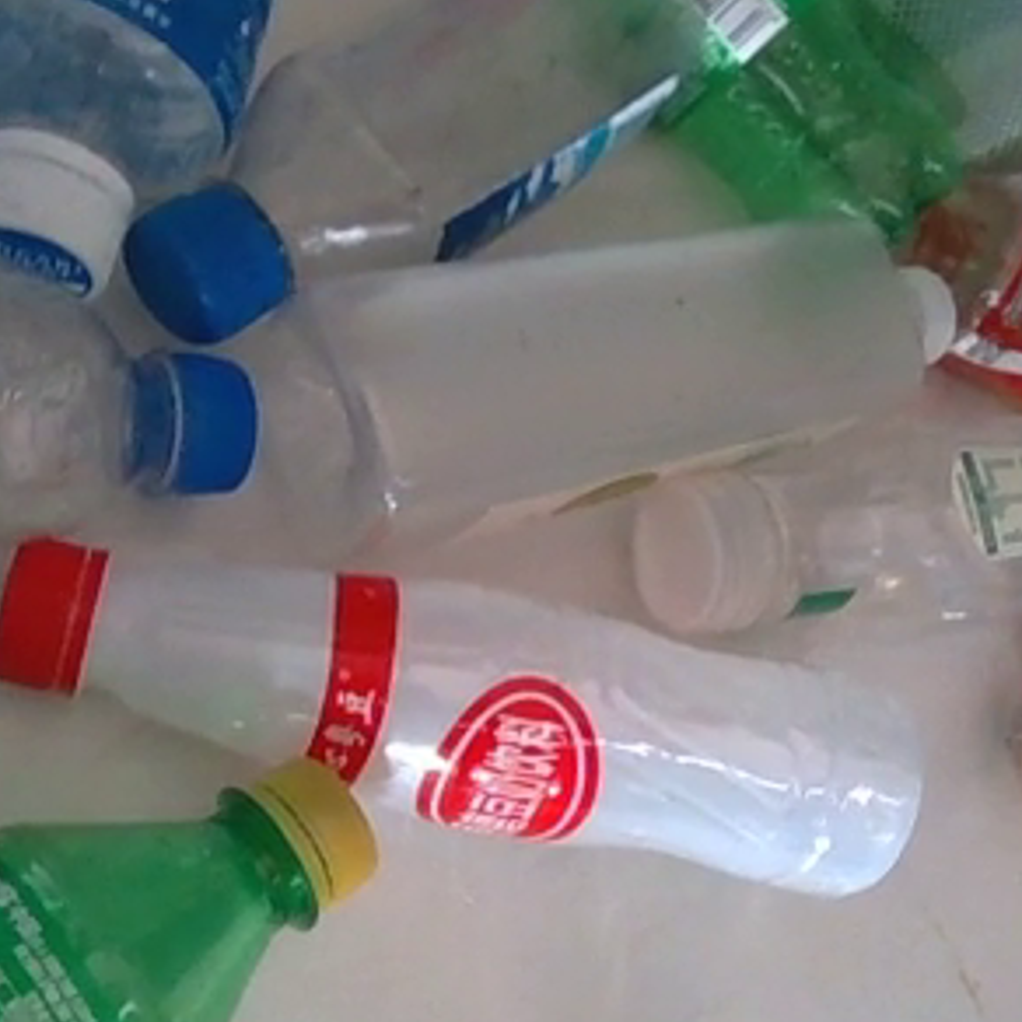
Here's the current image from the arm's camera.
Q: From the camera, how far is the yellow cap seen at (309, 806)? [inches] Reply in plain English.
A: About 10.5 in.
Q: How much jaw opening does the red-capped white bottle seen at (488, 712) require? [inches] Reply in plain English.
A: Roughly 2.0 in.
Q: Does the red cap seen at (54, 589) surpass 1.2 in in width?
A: No
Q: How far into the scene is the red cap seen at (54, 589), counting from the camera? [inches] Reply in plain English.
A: Approximately 10.5 in.
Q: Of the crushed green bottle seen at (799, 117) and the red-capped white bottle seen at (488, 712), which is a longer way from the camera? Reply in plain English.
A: Looks like the crushed green bottle.
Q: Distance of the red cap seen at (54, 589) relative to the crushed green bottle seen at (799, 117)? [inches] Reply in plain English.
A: About 9.5 in.
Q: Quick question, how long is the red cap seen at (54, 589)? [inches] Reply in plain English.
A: Probably 1.1 in.
